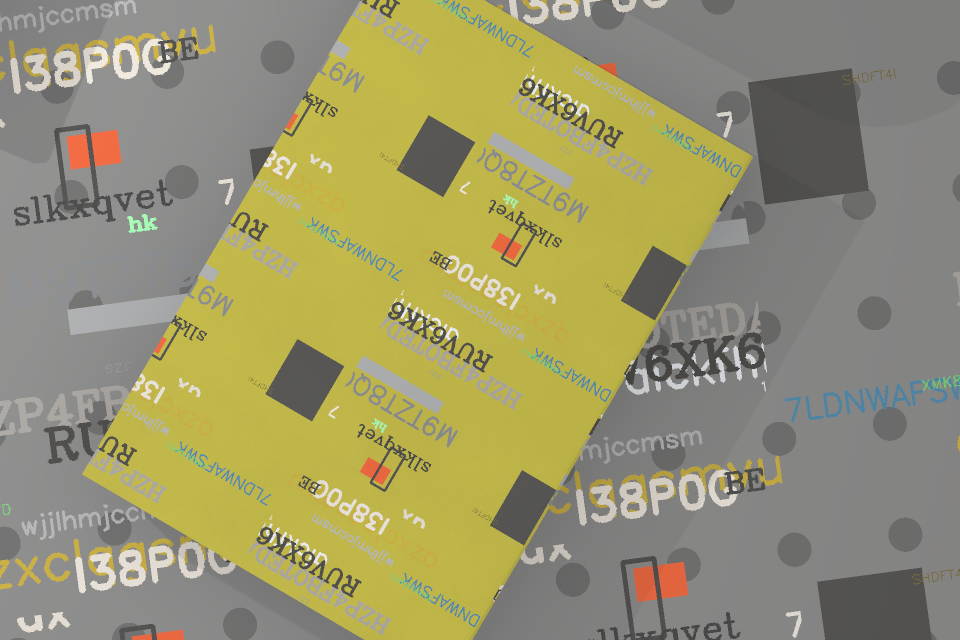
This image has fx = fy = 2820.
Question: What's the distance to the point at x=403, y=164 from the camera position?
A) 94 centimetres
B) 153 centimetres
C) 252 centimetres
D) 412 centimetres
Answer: A) 94 centimetres

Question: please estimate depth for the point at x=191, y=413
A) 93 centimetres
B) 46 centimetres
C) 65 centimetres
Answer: A) 93 centimetres

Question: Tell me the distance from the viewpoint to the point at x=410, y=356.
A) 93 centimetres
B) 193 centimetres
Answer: A) 93 centimetres

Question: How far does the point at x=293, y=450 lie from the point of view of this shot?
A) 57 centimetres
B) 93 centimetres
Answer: B) 93 centimetres

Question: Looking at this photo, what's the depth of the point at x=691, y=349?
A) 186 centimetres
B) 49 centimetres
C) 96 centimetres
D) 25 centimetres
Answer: C) 96 centimetres

